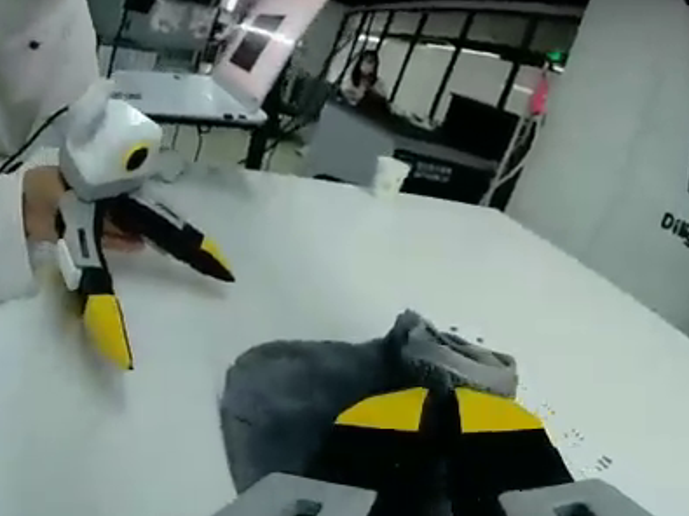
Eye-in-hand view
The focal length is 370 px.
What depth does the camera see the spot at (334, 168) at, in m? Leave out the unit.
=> 2.69
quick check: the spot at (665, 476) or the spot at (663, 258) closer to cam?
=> spot at (665, 476)
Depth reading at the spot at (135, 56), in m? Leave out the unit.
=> 2.78
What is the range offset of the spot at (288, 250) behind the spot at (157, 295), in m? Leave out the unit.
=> 0.15
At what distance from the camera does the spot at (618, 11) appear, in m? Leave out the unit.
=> 1.67
